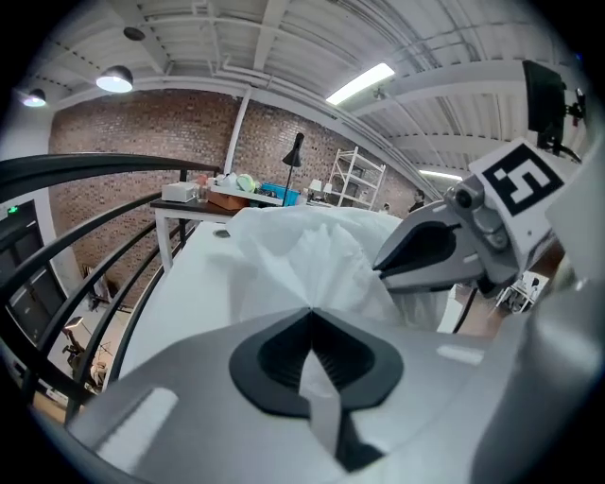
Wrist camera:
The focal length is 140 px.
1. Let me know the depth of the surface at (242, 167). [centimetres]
The surface at (242, 167) sits about 241.7 cm away.
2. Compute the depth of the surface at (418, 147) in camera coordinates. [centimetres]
Its depth is about 247.6 cm.
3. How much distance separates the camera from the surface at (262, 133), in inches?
I'd say 90.2 in.
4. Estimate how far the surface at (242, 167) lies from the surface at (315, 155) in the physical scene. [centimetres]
Estimated: 152.2 cm.
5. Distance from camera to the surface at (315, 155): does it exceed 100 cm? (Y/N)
Y
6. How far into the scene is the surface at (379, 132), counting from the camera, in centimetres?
Roughly 301.0 cm.
